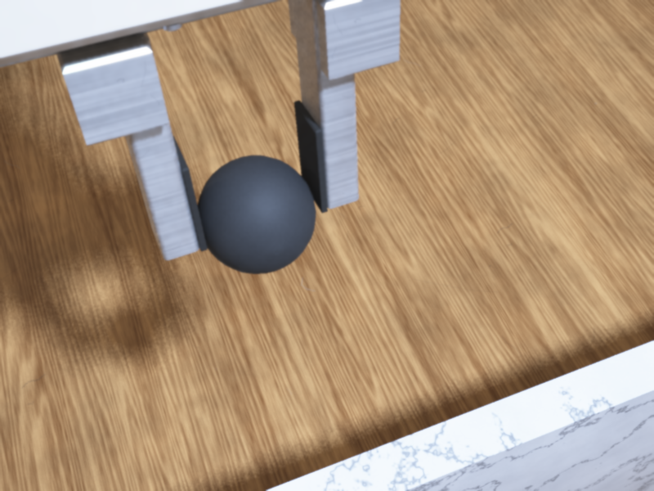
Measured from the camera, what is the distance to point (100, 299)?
0.552 metres

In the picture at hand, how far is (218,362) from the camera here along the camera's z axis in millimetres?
525

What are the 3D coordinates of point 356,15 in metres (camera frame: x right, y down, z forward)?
(0.008, -0.062, 0.203)

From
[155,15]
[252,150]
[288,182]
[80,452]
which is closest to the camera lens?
[155,15]

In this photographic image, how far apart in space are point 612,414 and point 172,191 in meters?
0.223

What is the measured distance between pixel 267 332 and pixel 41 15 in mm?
392

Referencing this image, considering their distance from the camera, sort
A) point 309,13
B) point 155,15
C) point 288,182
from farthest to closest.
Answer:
1. point 288,182
2. point 309,13
3. point 155,15

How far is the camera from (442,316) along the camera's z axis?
0.552 metres

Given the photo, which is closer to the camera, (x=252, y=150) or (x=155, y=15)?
(x=155, y=15)

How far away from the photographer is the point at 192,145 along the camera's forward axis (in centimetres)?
64.4

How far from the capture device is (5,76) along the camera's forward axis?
686mm

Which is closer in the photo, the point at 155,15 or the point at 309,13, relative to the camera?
the point at 155,15

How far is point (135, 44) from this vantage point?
18.8 centimetres

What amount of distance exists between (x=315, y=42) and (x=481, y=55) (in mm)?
548

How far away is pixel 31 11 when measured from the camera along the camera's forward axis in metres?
0.164

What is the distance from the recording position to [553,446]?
13.27 inches

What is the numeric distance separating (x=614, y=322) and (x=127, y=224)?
0.375 meters

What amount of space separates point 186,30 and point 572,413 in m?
0.551

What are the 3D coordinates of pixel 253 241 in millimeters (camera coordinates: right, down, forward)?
(-23, -1, 237)

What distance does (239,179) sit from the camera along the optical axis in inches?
9.38

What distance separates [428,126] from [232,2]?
50.0 centimetres

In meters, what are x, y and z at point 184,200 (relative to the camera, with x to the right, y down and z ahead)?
(-0.043, -0.013, 0.227)

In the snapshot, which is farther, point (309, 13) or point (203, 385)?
point (203, 385)
